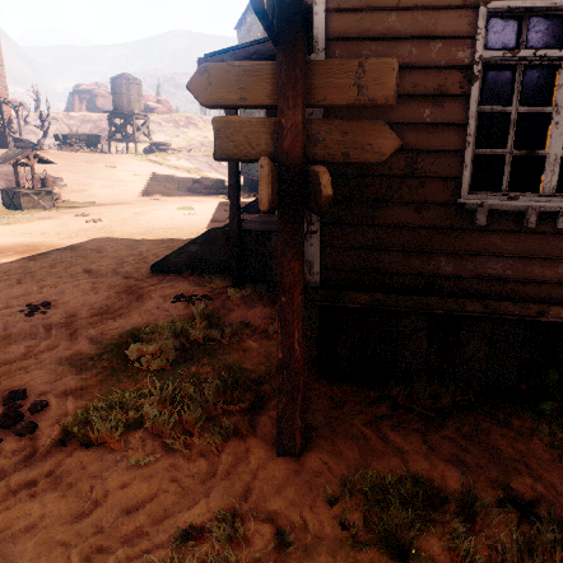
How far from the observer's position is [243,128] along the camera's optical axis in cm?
255

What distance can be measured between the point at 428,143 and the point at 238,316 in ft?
12.0

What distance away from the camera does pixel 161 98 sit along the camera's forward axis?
58962mm

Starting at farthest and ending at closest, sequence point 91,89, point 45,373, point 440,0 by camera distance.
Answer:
point 91,89, point 45,373, point 440,0

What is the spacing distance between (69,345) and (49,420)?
5.30 ft

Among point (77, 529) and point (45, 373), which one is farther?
point (45, 373)

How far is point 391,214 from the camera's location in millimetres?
3436

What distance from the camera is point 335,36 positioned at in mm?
3139

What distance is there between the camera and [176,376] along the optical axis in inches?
168

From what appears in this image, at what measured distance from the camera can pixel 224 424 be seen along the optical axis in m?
3.31

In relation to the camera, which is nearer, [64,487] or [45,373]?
[64,487]

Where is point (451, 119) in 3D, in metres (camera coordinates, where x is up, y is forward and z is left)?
(1.32, 3.09, -1.38)

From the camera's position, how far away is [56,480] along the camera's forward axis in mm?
3031

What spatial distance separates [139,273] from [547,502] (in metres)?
7.25

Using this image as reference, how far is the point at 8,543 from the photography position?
8.54 feet

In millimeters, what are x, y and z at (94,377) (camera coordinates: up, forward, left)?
(-940, 4382, 1826)

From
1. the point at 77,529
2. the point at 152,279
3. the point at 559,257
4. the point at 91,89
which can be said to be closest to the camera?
the point at 77,529

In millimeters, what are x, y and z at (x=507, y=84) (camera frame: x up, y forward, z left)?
(1605, 3036, -1842)

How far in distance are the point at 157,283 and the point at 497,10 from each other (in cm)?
638

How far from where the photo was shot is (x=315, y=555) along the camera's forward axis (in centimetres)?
233

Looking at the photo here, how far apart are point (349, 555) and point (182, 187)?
27.5 meters

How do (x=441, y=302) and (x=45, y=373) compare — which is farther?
(x=45, y=373)

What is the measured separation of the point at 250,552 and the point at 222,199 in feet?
67.9
